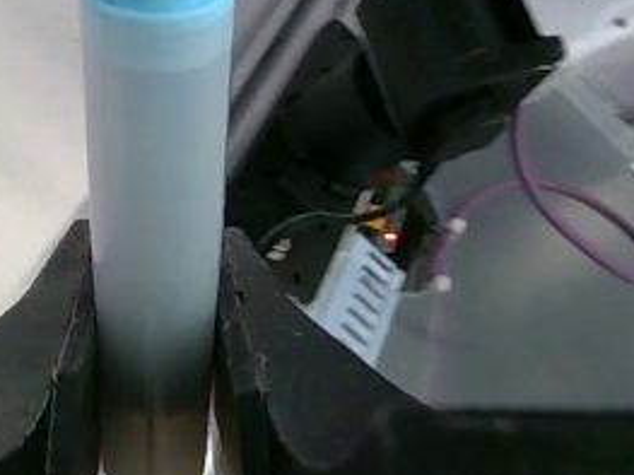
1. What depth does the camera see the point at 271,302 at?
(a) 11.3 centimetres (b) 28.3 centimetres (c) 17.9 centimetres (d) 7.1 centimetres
a
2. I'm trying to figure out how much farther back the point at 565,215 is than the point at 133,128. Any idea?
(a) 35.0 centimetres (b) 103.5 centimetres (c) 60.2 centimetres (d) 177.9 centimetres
c
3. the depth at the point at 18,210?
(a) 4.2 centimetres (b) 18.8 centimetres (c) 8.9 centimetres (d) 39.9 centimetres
d
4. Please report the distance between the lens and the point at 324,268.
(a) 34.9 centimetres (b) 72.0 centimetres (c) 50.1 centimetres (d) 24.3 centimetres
c
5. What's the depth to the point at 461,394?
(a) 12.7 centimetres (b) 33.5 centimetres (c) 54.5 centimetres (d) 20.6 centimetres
c
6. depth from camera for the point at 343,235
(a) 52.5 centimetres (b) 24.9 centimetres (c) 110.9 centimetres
a
